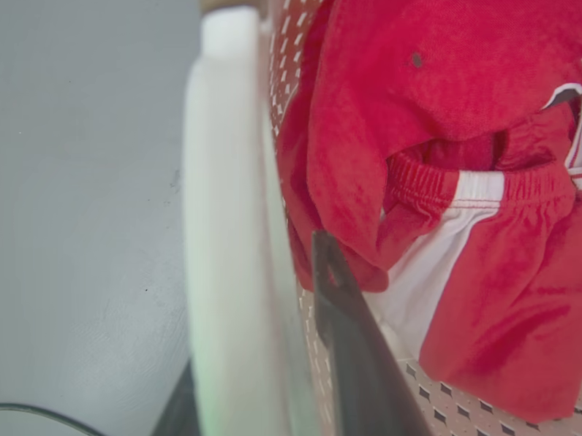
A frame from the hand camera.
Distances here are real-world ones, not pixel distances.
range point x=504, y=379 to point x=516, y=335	3cm
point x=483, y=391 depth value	21cm
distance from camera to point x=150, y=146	22cm
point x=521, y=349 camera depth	20cm
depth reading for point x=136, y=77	22cm
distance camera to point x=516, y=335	21cm
